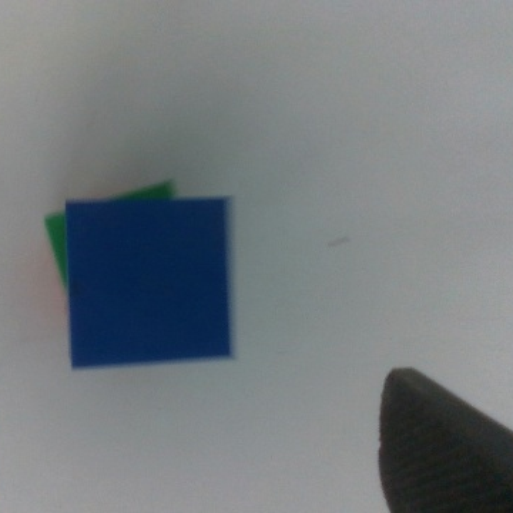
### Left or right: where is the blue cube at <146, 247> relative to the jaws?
Left

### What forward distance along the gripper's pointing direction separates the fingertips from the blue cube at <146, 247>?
About 10.2 centimetres

